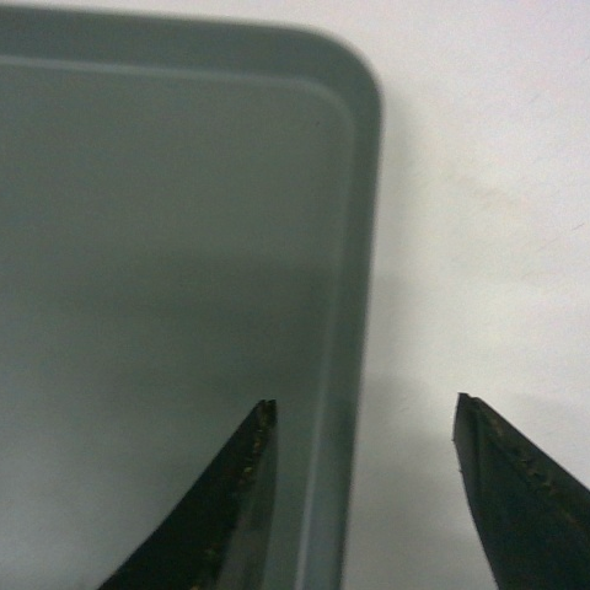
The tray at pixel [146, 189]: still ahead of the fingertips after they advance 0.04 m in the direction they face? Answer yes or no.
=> yes
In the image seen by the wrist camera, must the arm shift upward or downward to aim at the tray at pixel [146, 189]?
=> up
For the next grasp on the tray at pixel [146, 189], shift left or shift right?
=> left
